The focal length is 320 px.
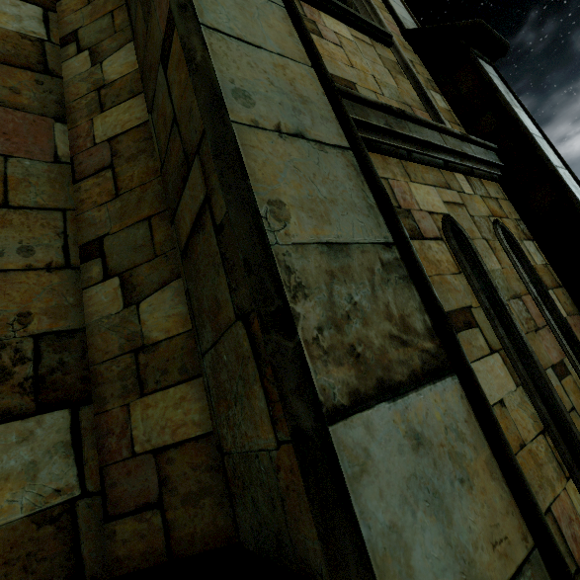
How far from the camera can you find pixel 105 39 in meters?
2.51

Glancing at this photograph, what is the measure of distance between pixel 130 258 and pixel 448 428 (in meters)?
1.83

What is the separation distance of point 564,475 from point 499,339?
3.10ft

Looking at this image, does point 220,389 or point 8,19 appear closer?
point 220,389

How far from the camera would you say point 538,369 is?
8.08 feet

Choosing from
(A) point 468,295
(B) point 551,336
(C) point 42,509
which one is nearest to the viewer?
(C) point 42,509

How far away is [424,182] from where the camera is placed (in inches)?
117

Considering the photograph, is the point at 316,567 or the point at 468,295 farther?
the point at 468,295

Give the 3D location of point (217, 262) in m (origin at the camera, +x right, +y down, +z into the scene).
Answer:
(-0.30, -0.12, 1.31)

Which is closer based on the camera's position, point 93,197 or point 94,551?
point 94,551

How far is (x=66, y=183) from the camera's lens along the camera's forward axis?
219cm

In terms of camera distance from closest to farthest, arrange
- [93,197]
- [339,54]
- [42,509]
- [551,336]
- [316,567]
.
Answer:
1. [316,567]
2. [42,509]
3. [93,197]
4. [551,336]
5. [339,54]

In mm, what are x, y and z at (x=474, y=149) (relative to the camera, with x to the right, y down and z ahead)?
(2221, -1687, 3681)

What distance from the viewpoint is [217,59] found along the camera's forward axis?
130 cm

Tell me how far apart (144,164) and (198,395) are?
59.4 inches

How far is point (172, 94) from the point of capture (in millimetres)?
1663

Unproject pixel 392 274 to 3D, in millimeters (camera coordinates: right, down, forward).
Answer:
(411, -64, 1247)

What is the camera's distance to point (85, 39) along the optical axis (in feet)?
8.47

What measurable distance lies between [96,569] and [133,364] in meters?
0.91

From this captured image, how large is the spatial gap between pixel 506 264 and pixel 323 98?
2.58m

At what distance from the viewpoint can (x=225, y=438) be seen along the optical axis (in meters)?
1.40

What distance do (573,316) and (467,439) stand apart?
133 inches

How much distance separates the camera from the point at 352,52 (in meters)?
3.52
